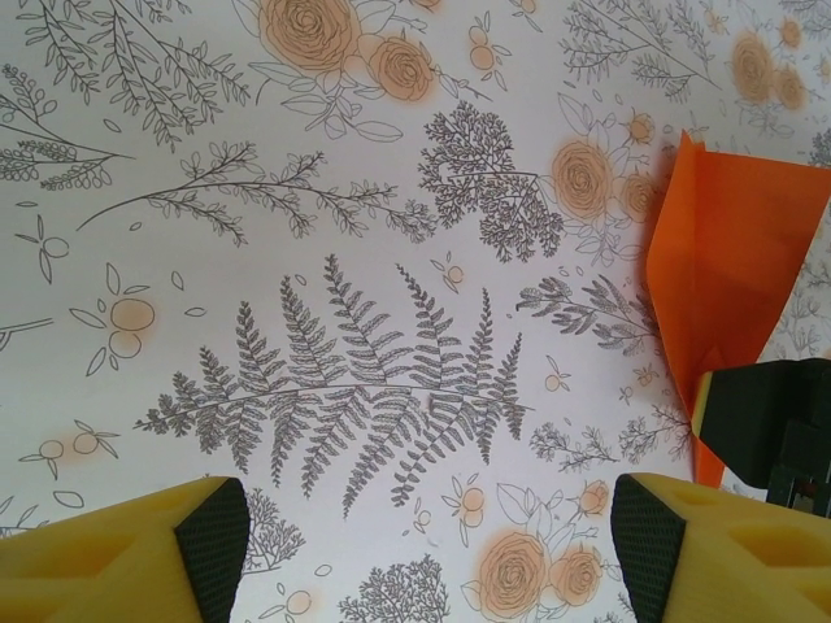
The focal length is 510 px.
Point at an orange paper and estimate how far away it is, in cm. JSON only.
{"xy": [740, 214], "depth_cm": 27.1}
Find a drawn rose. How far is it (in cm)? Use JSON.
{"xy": [313, 33], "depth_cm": 19.8}
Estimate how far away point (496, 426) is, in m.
0.231
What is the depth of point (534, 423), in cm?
24.0
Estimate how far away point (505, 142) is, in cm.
23.7
